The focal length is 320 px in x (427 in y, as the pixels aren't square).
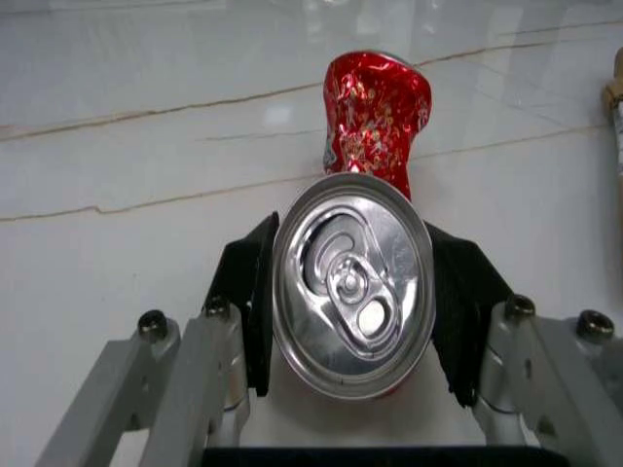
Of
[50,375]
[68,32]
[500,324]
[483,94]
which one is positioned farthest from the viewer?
[68,32]

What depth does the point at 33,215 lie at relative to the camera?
18.2 centimetres

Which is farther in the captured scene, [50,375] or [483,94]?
[483,94]

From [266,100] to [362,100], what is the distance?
133mm

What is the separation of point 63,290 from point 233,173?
0.098 m

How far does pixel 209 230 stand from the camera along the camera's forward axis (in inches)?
6.62

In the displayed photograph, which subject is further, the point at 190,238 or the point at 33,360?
the point at 190,238

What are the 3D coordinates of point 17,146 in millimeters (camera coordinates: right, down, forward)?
(-215, -48, 231)

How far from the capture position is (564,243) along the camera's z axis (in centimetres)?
15.1

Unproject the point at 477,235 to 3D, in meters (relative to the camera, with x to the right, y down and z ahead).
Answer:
(0.084, 0.001, 0.157)

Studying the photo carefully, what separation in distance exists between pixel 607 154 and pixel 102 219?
0.994 ft

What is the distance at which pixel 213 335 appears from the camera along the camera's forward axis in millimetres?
79

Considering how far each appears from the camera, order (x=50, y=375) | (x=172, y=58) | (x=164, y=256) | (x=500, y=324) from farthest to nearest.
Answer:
(x=172, y=58) → (x=164, y=256) → (x=50, y=375) → (x=500, y=324)

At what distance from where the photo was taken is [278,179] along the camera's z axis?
19.3 cm

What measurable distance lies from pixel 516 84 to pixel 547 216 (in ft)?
0.451

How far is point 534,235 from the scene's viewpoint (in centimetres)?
15.6

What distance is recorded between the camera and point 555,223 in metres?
0.160

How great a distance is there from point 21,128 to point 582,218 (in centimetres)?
38.2

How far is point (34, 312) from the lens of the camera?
14.0cm

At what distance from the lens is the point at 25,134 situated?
0.242m

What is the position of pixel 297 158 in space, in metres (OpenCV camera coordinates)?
(-0.008, -0.037, 0.206)

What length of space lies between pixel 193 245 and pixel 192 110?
127mm

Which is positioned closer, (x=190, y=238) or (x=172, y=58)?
(x=190, y=238)
